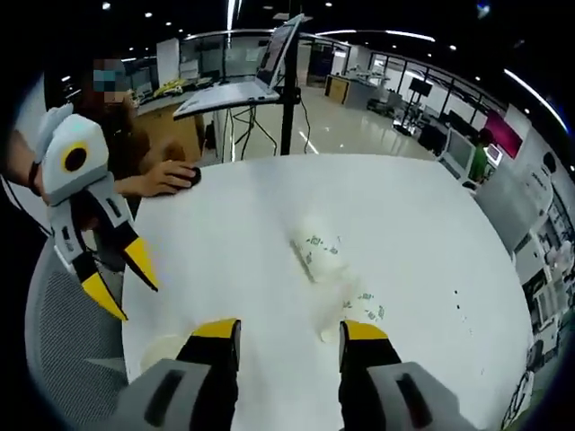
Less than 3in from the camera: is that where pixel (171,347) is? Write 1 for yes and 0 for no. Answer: 0
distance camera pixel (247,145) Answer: 77.2in
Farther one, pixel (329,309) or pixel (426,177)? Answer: pixel (426,177)
